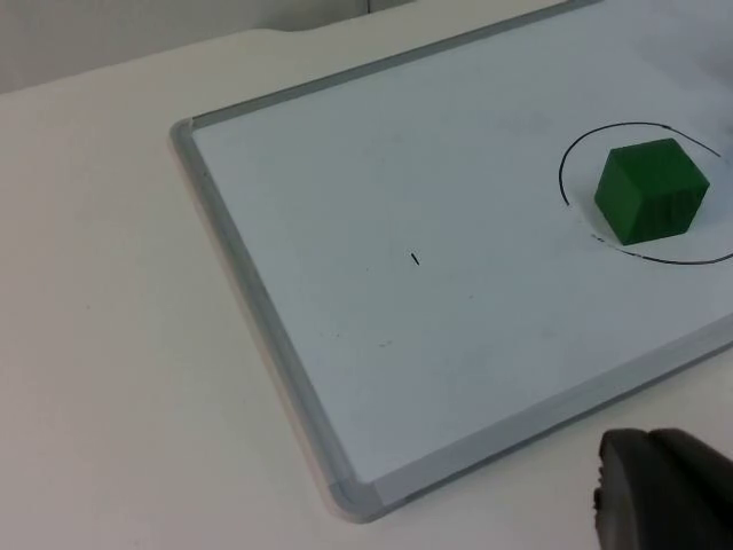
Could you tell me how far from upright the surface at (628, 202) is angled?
2°.
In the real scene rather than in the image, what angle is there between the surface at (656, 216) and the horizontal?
87°.
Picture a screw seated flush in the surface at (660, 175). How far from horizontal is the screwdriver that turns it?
84°.
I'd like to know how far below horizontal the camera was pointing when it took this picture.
49°.
